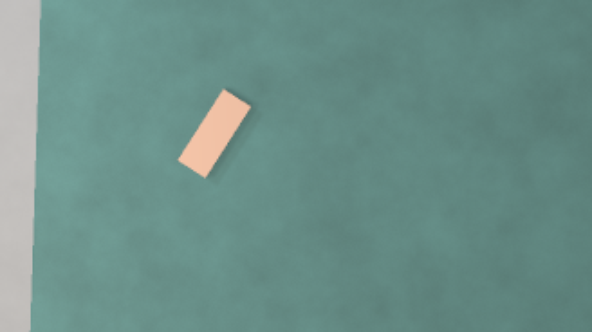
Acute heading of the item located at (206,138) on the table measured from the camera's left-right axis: 57°
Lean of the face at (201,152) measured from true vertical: 90°
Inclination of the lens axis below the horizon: 84°
